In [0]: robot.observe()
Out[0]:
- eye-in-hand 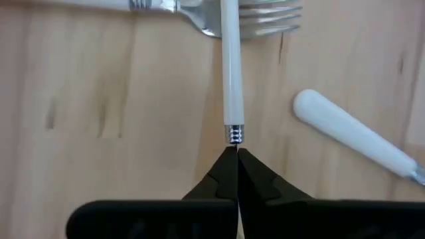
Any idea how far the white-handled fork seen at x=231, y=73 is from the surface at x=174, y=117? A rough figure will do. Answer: 4 cm.
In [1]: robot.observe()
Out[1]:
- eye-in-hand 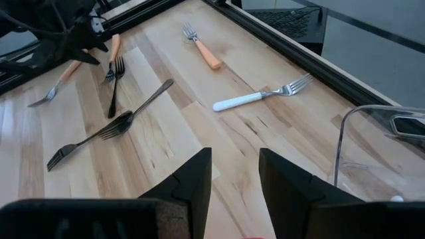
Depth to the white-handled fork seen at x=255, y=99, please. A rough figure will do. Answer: 37 cm.
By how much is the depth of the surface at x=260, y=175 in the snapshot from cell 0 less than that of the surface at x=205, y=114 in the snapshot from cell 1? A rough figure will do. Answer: 31 cm.
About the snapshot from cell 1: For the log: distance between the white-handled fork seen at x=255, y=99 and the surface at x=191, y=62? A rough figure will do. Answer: 18 cm.
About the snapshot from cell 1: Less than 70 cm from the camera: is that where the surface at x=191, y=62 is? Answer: Yes.
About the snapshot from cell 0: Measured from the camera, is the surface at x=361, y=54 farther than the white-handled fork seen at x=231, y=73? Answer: Yes.
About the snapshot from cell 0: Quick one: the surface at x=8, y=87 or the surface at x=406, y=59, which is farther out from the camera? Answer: The surface at x=406, y=59.
